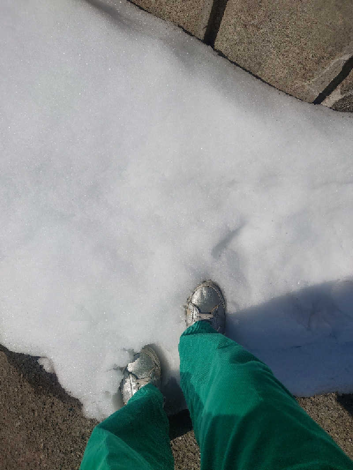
The spot at 155,177 appears at a camera distance of 0.885 m.
The spot at 302,269 appears at a camera distance of 0.896 m.
The metallic silver shoe @ 140,373 appears at a camera distance of 0.899 m.
The spot at 343,311 appears at a camera distance of 0.897 m.
